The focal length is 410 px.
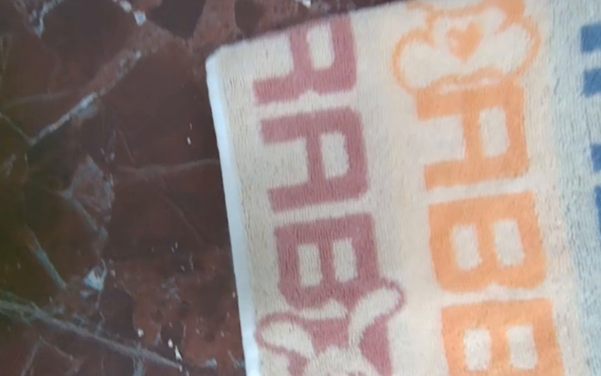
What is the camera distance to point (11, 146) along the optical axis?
0.642 feet

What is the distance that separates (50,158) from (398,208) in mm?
168

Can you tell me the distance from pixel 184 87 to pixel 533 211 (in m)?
0.157

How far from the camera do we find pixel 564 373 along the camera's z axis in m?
0.171

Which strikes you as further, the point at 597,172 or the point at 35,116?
the point at 35,116

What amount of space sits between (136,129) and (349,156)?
0.101 meters

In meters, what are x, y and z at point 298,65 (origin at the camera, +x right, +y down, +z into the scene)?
(-0.002, -0.048, 0.178)

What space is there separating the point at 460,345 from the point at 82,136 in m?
0.193

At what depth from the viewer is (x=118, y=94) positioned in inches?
7.63

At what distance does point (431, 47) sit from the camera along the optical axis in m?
0.175

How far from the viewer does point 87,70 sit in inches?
7.69

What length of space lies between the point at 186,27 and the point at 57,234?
0.374 feet

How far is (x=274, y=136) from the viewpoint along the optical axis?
18.1 cm

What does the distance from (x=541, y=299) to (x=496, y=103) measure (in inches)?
2.94

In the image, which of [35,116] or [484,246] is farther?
[35,116]

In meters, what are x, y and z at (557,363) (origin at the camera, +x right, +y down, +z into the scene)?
(0.099, 0.064, 0.171)

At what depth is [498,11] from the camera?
0.172 meters

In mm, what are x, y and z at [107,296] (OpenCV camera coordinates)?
(-94, 49, 187)

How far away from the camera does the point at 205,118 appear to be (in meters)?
0.191

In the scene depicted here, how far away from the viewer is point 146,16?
0.641 ft
